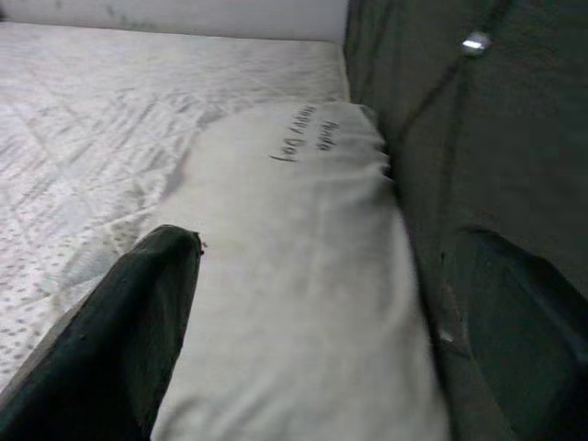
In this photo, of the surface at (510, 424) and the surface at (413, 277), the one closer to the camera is the surface at (510, 424).
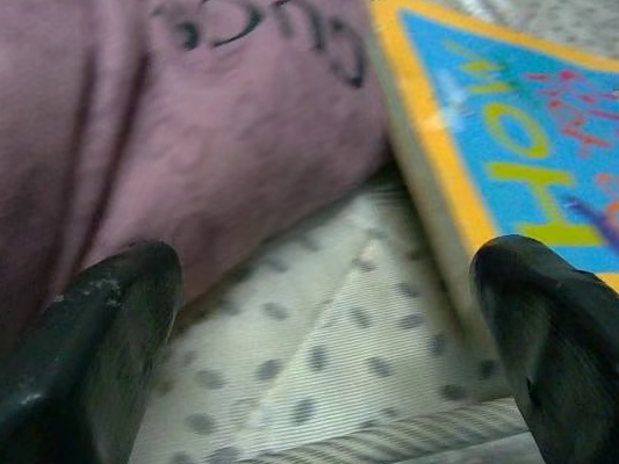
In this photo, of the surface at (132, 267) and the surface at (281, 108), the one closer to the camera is the surface at (132, 267).
